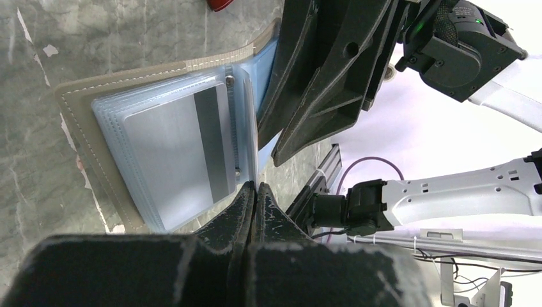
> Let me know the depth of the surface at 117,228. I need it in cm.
approximately 19.5 centimetres
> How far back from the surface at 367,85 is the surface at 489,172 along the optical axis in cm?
approximately 19.1 centimetres
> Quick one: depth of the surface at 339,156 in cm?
approximately 78.3 centimetres
